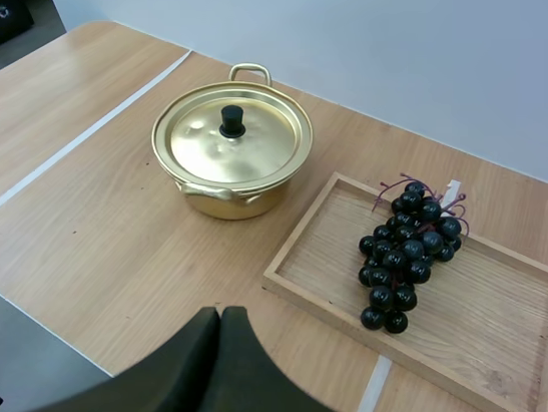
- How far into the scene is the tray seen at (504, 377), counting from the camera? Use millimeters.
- 332mm
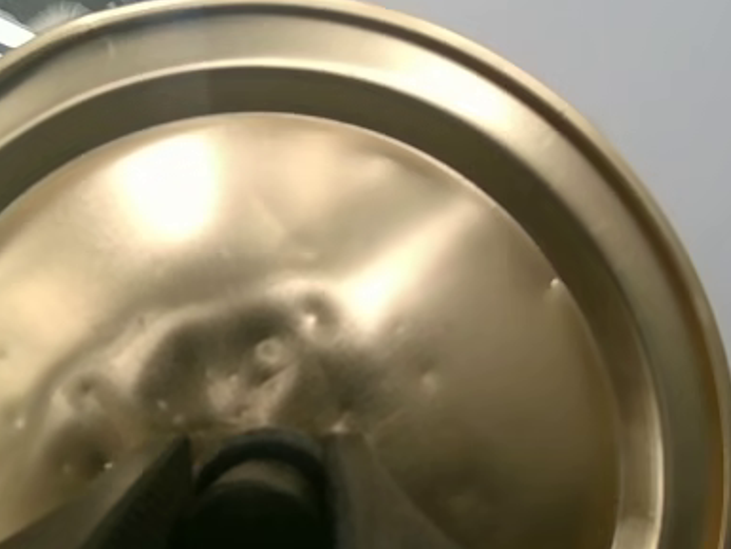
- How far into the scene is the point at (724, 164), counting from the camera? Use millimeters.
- 369mm
